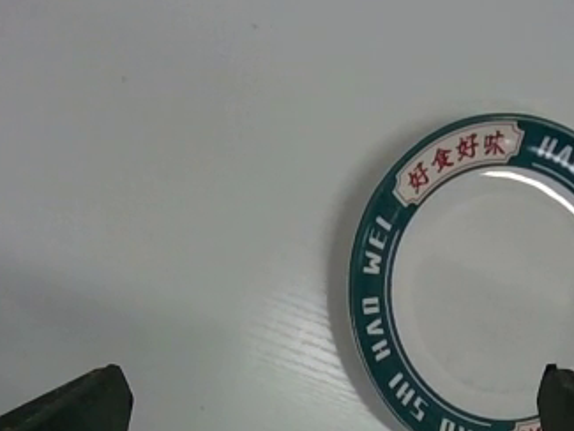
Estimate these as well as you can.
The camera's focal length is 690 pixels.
> What's the 3D distance the spot at (470, 105) to the spot at (299, 407) (inches)?
7.0 inches.
> Along the viewing direction, how far away is the spot at (110, 410) (inches)?
5.4 inches.
> How far is the spot at (37, 2) from where the picture was taken (inches)?
12.9 inches.
